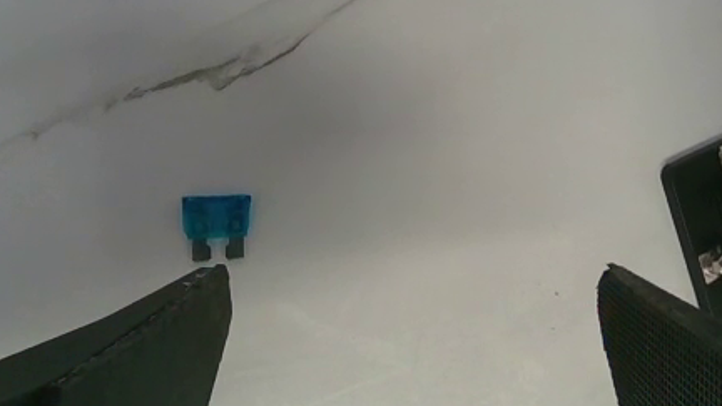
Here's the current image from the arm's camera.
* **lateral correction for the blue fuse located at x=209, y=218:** left
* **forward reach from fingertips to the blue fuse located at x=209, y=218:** 3cm
